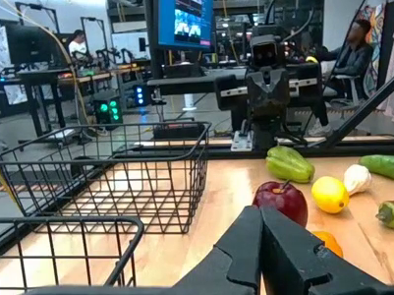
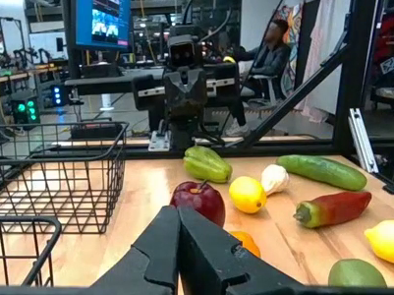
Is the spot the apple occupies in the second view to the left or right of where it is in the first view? left
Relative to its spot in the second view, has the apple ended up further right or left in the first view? right
